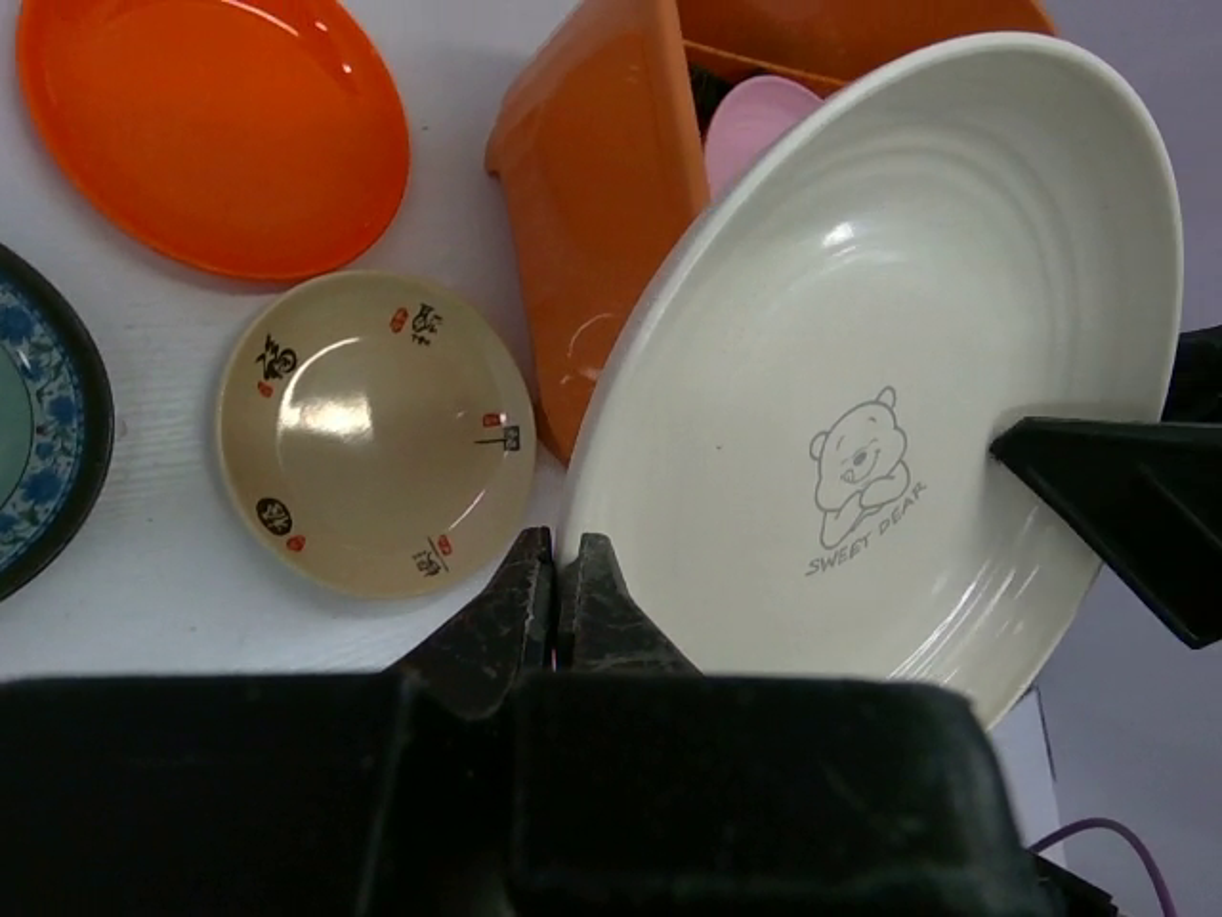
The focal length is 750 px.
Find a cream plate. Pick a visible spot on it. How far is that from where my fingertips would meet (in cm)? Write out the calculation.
Where the fingertips would meet: at (569, 550), depth ≈ 14.9 cm
Cream plate: at (375, 421), depth ≈ 35.2 cm
Ahead = object depth - fingertip depth = 35.2 - 14.9 = 20.3 cm
Right of the fingertips ≈ -9.9 cm
Down from the fingertips ≈ -3.8 cm
Total distance = sqrt(ahead^2 + right^2 + down^2) = sqrt(20.3^2 + (-9.9)^2 + (-3.8)^2) = 22.9 cm
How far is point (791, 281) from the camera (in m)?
0.157
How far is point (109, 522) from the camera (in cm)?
28.7
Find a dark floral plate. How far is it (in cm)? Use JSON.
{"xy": [58, 411], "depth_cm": 27.6}
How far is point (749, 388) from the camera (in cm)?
16.3
